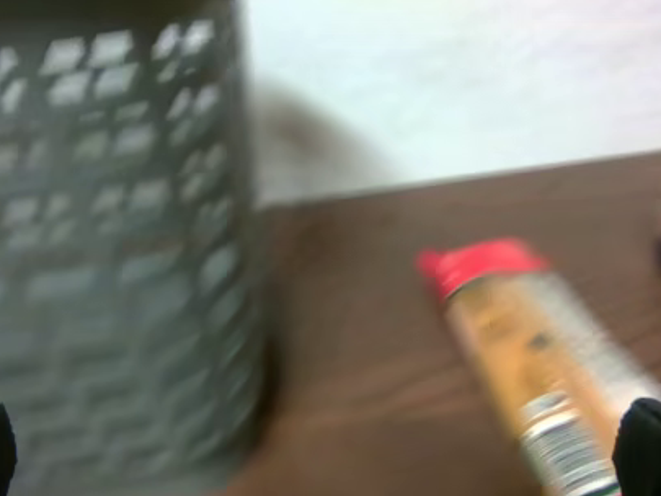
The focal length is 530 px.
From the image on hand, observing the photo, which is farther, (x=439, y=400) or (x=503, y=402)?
(x=439, y=400)

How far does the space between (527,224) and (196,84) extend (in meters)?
0.414

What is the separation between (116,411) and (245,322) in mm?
75

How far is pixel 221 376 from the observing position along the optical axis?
257mm

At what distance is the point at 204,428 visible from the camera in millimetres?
263

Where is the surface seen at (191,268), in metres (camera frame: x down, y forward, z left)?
(0.008, 0.215, 0.056)

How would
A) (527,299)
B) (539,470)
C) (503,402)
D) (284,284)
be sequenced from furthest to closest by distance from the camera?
(284,284), (527,299), (503,402), (539,470)

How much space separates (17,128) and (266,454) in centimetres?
23.0

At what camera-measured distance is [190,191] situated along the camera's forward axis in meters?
0.201

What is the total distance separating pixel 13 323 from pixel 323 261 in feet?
1.064

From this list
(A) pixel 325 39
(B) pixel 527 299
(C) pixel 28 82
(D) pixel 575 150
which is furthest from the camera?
(D) pixel 575 150

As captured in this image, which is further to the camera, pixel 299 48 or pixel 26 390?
pixel 299 48

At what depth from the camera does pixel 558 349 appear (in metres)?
0.318

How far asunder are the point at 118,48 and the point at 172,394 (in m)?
0.150

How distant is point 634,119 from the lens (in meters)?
0.618

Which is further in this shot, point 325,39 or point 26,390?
point 325,39

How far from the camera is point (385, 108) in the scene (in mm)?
590

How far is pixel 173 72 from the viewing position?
0.584 ft

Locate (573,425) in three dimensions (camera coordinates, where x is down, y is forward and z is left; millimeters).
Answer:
(91, 269, -124)

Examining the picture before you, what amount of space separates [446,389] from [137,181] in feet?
0.803

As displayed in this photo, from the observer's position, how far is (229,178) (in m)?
0.222

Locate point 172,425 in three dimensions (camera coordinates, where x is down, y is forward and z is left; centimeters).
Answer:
(8.4, 24.9, 7.5)

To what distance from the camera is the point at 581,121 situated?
24.18 inches
